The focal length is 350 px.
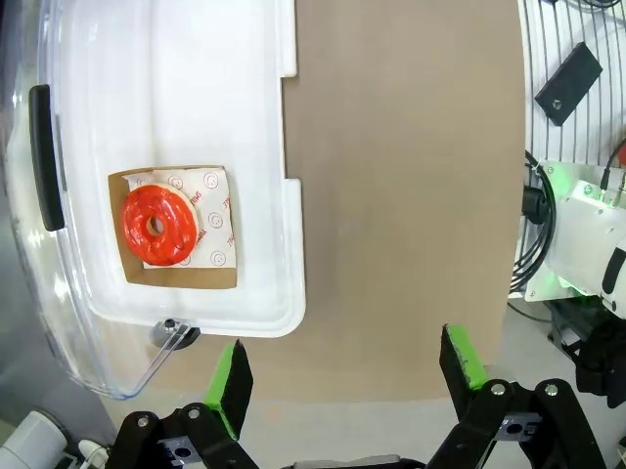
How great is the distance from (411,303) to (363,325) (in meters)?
0.063

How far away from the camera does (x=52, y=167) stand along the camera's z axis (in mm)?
175

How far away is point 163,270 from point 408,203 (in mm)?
281

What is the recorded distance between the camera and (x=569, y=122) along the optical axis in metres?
0.440

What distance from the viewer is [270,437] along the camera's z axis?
53.68 inches

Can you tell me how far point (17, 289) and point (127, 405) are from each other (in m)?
0.930

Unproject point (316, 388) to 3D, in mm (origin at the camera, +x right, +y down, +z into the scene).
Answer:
(6, 199, 447)

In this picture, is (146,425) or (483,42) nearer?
(146,425)

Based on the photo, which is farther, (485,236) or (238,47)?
(485,236)

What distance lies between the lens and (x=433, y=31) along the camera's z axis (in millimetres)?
303

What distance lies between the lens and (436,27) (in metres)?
0.301

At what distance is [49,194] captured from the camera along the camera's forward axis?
0.175 metres

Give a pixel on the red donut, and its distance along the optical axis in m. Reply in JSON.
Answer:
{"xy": [156, 227], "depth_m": 0.360}

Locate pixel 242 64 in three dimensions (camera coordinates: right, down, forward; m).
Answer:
(-0.070, -0.175, 0.322)

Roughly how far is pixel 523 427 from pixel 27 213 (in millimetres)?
320

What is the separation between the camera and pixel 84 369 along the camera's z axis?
0.827 feet

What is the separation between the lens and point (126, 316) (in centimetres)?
41.0

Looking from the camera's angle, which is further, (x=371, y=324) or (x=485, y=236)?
(x=371, y=324)
